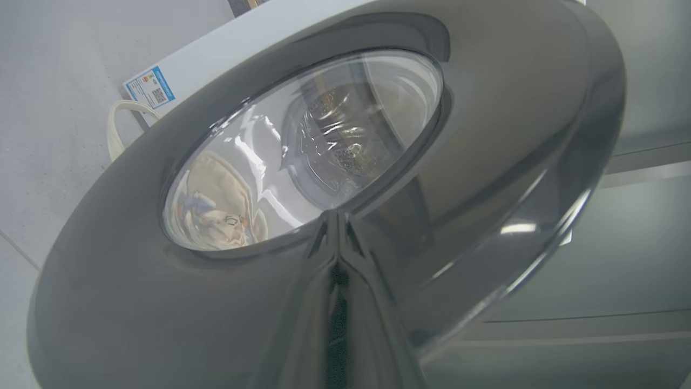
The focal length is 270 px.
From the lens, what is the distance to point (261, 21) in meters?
0.426

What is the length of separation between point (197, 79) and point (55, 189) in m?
0.318

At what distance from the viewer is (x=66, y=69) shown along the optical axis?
18.90 inches

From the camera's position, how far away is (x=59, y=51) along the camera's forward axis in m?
0.473

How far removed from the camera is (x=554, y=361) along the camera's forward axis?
7.785ft

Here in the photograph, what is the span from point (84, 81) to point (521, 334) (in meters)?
3.251

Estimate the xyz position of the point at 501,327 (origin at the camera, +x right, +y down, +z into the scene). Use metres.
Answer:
(1.460, 1.293, 2.423)

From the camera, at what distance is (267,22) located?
1.390 feet

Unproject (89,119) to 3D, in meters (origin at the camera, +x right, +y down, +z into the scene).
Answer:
(-0.516, -0.141, 0.506)

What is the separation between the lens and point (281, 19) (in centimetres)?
41.6

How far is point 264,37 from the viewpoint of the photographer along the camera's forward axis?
43.5cm

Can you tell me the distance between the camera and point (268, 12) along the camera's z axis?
16.44 inches

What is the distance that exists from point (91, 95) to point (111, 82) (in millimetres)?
50

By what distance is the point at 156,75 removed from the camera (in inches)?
20.14

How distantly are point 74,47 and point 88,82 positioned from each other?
0.076m

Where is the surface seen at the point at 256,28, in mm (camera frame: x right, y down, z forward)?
(-149, -269, 433)
